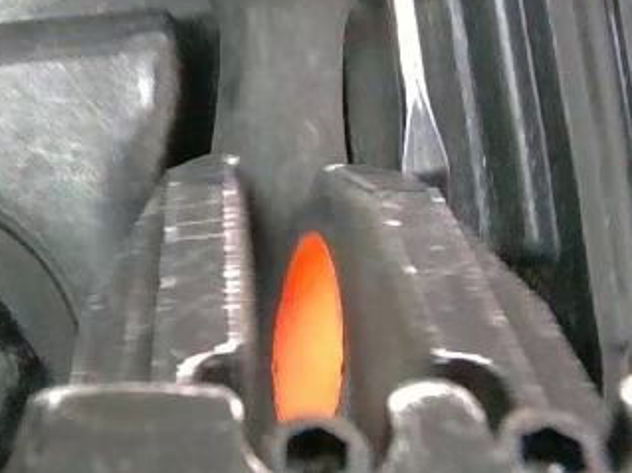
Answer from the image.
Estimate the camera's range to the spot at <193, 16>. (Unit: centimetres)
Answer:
That's 13.0 cm.
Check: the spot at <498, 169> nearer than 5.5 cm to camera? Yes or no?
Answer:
no
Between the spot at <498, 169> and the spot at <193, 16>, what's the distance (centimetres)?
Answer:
5.6 cm
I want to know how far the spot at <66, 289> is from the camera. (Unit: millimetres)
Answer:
Approximately 110 mm.
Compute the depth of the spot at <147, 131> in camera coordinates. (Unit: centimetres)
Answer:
It's 11.3 cm away.
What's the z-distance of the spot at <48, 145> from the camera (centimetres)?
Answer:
Roughly 11.0 cm.
